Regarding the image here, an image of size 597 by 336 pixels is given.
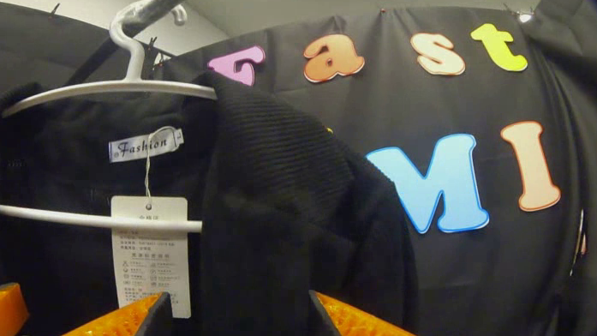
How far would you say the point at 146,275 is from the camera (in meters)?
0.137

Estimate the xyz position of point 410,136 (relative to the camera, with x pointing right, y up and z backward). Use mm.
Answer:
(343, 107, -780)

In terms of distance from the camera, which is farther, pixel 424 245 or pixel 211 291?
pixel 424 245

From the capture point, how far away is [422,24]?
0.873m

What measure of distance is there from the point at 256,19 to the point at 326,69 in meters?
2.046

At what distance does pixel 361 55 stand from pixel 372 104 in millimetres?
244

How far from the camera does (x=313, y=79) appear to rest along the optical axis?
3.177ft

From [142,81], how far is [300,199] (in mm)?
129

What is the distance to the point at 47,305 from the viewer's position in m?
0.104

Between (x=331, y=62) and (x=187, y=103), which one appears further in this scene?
(x=331, y=62)

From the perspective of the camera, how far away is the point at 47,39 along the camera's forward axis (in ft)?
2.117

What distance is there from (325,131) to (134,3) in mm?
193

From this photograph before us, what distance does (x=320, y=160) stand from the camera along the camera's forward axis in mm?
161

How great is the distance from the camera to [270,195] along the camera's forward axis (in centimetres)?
14.2

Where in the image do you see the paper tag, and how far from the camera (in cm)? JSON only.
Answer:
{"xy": [151, 255], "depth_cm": 14.0}

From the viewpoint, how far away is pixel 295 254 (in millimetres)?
137

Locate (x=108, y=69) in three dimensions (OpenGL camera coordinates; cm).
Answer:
(-84.2, 53.7, -96.4)
